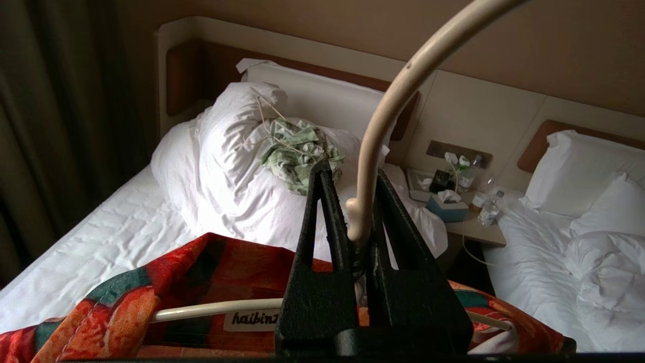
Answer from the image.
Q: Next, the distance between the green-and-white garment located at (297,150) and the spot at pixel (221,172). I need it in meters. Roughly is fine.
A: 0.25 m
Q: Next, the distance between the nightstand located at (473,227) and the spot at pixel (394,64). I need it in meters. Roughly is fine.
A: 0.88 m
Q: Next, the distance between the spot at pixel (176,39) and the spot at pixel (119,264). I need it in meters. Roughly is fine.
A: 0.97 m
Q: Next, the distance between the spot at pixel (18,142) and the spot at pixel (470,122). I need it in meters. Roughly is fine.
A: 2.13 m
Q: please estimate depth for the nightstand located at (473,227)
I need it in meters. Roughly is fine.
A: 1.60 m
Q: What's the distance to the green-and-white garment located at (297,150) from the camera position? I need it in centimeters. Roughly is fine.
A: 102 cm
